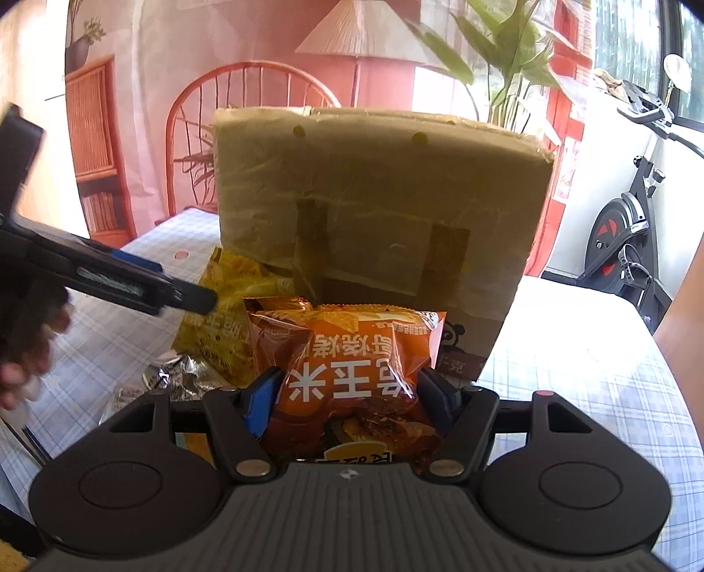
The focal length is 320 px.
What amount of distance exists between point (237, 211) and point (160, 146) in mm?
488

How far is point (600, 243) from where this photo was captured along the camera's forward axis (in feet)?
3.72

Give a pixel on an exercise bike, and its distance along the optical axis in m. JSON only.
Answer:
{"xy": [625, 229], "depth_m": 0.911}

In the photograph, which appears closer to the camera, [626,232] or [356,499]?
[356,499]

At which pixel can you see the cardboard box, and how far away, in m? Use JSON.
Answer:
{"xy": [374, 197], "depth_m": 0.233}

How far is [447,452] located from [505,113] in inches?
25.66

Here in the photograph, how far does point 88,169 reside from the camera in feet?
1.96

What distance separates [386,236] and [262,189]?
0.12 m

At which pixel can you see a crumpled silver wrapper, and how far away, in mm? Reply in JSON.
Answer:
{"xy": [175, 373], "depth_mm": 256}

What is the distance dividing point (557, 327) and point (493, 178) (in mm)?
274

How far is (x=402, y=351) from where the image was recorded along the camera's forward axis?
13.0cm

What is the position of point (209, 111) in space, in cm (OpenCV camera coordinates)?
(-27.7, -36.6, 54.8)

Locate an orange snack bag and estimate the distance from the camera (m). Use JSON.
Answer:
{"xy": [352, 365], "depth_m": 0.120}

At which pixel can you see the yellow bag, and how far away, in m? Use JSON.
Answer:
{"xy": [229, 299], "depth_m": 0.271}

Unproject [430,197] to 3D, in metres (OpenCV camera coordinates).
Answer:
(0.057, -0.066, 0.216)

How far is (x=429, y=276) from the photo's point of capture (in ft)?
0.82

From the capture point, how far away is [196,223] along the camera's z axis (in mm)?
580

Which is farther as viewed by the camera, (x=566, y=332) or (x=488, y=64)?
(x=488, y=64)

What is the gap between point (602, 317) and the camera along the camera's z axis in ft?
1.26

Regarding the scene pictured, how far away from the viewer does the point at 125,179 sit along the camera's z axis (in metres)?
0.62

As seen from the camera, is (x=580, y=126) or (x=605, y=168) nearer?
(x=580, y=126)

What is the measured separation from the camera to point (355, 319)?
5.23 inches
